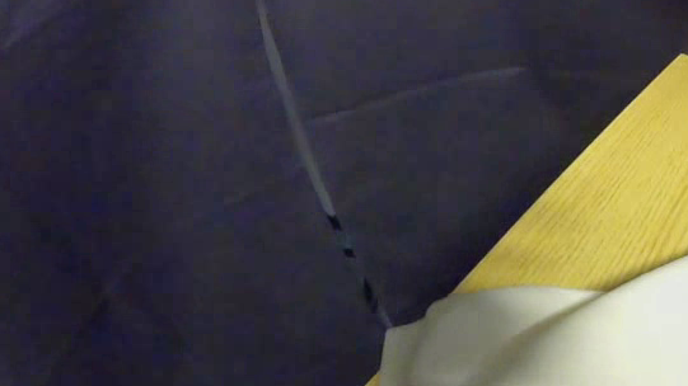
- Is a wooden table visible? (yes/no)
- yes
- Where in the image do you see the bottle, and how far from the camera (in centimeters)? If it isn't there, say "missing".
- missing
